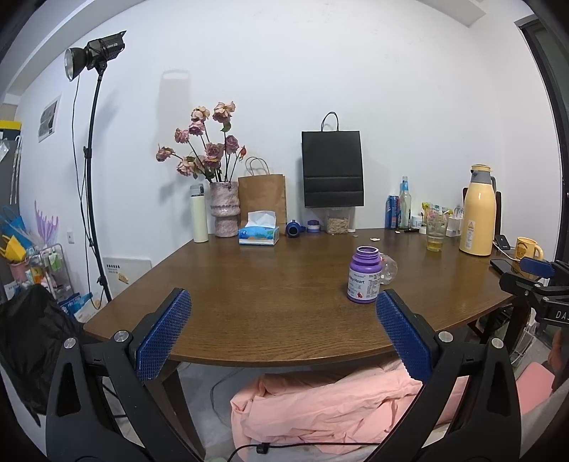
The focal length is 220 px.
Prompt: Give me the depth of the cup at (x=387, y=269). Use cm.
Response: 44

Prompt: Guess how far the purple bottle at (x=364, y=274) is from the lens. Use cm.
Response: 36

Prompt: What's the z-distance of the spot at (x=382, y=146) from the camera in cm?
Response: 94

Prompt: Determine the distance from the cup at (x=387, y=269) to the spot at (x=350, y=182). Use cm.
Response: 50

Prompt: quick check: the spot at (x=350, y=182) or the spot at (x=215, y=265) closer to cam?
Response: spot at (x=215, y=265)

